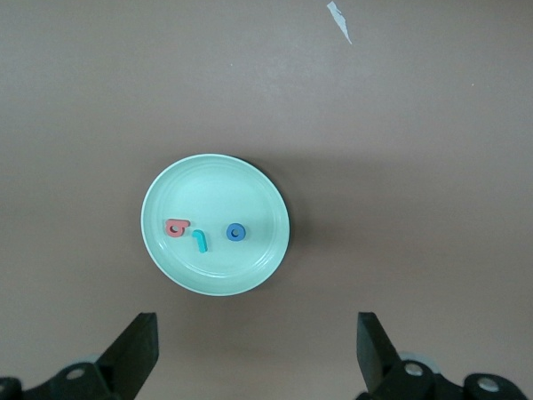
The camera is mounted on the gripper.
[request] What vertical offset, in the gripper frame, lies between the green plate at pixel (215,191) and the gripper's approach axis?
(A) down: 3.4 cm
(B) up: 3.4 cm
[reply] (B)
[request] How much approach distance remains between the fingertips and the green plate?
(A) 30.7 cm
(B) 49.5 cm
(C) 79.7 cm
[reply] (A)
[request] The green plate on the left side of the tool?
(A) Yes
(B) No
[reply] (A)
